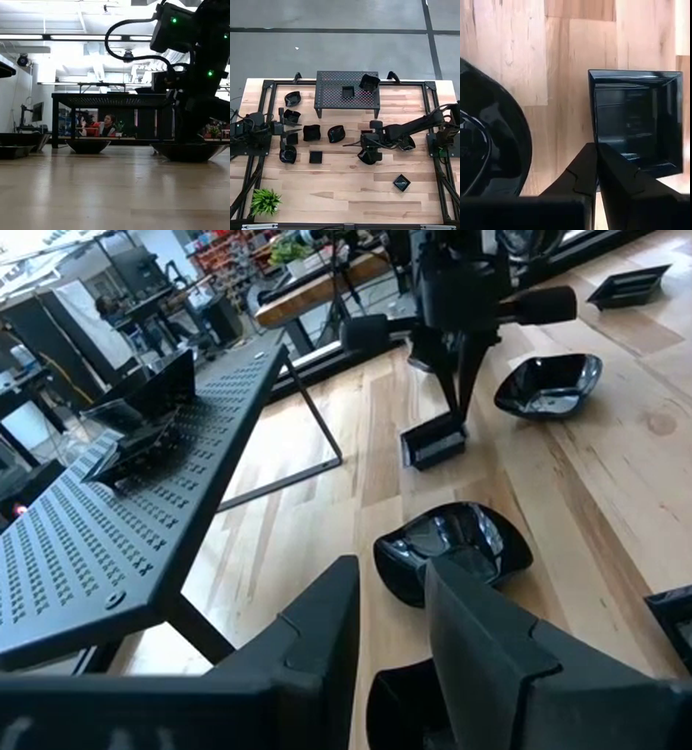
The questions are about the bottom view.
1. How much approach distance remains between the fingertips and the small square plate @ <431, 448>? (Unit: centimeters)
32.9
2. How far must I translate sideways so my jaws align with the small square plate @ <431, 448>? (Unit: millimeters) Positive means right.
57
